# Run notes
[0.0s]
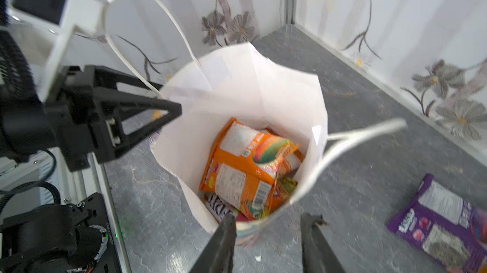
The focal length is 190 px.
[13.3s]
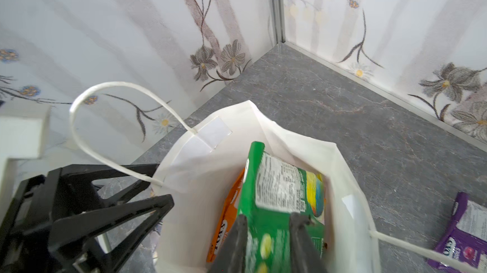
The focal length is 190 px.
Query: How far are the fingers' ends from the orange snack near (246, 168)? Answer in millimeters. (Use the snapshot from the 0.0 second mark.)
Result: 191
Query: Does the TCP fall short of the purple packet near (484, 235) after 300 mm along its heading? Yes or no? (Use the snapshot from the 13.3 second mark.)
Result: no
